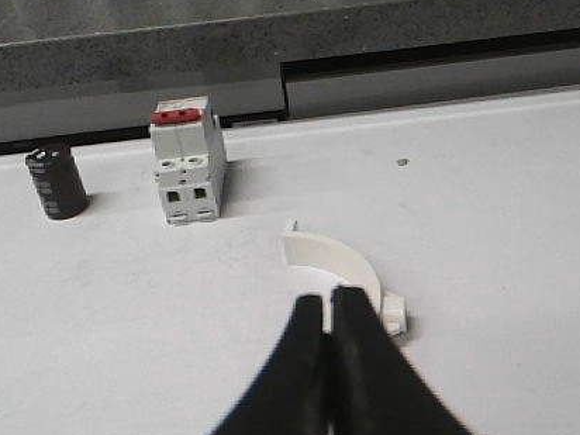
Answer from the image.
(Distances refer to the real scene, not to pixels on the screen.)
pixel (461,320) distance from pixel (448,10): 0.26 m
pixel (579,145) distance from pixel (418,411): 0.45 m
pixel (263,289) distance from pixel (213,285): 0.03 m
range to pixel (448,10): 0.51 m
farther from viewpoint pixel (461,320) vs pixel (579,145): Pixel (579,145)
